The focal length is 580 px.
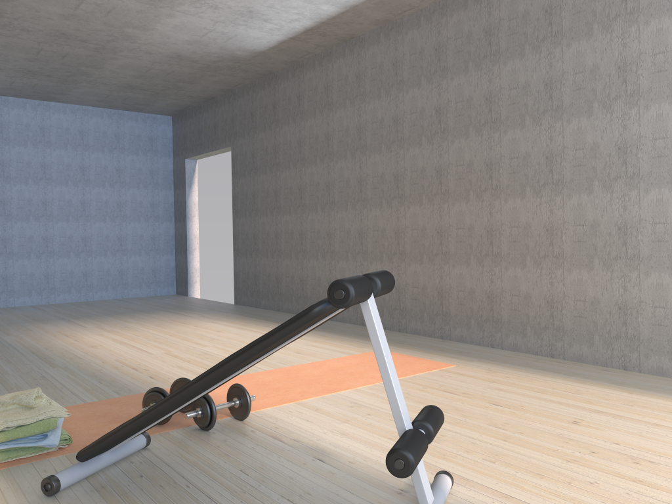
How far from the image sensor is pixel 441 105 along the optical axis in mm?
4750

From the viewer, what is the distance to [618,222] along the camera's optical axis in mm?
3644

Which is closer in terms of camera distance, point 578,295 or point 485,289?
point 578,295

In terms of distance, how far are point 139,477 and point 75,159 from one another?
23.1 ft

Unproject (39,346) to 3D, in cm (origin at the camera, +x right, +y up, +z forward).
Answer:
(-245, -78, 480)

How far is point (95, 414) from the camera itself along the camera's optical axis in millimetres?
2886

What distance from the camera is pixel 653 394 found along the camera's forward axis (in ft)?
10.2

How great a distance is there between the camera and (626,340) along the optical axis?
363cm

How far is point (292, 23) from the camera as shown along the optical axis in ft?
17.0

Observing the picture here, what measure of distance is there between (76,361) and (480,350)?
295 centimetres

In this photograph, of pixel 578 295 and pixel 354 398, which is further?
pixel 578 295

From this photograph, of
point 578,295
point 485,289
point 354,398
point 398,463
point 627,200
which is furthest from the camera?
point 485,289

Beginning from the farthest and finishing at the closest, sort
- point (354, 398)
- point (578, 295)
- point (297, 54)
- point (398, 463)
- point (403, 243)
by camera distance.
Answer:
point (297, 54), point (403, 243), point (578, 295), point (354, 398), point (398, 463)

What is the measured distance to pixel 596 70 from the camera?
373cm

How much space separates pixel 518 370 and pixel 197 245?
6.14m

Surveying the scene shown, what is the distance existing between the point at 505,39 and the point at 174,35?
3.03 m

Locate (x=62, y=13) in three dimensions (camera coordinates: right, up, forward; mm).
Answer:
(-2292, 1995, 4868)

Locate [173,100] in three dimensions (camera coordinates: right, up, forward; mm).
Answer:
(-2233, 2079, 8000)

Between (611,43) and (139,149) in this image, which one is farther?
(139,149)

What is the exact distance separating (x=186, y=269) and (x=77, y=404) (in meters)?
5.80

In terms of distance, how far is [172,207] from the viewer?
356 inches

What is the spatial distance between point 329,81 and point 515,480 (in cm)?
466

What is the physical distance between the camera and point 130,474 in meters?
2.14
